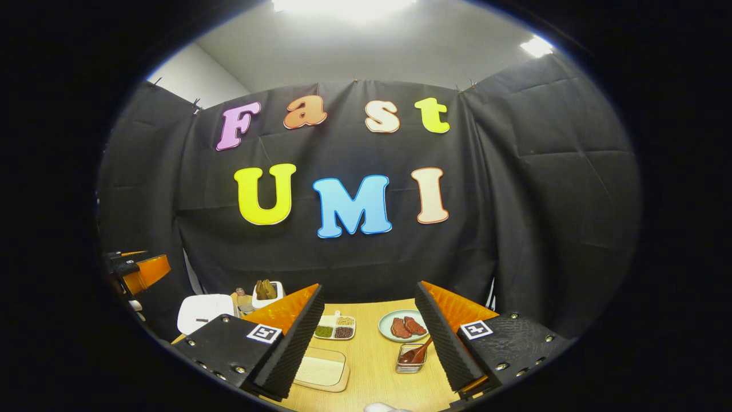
depth to the point at (x=464, y=245)	88.8cm
depth to the point at (x=296, y=197)	82.4cm
depth to the point at (x=418, y=191)	88.4cm
depth to the point at (x=281, y=198)	80.7cm
depth to the point at (x=493, y=99)	71.2cm
depth to the point at (x=507, y=204)	72.6cm
point-to-point distance the point at (x=296, y=197)–the point at (x=418, y=191)	58.7cm
depth reading for the point at (x=317, y=242)	83.5cm
